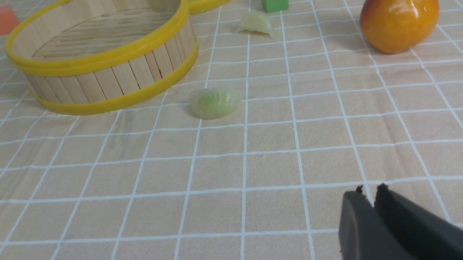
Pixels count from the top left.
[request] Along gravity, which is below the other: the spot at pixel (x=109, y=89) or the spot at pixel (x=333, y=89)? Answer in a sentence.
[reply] It's the spot at pixel (x=333, y=89).
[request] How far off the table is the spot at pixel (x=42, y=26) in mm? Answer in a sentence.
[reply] Its height is 53 mm.
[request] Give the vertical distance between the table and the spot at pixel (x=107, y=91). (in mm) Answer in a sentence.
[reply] It's 25 mm up.
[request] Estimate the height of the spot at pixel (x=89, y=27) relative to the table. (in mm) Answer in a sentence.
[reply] It's 27 mm up.
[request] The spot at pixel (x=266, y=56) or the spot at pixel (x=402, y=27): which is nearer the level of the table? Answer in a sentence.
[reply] The spot at pixel (x=266, y=56) is lower.
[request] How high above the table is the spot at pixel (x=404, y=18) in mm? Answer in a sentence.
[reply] Its height is 47 mm.
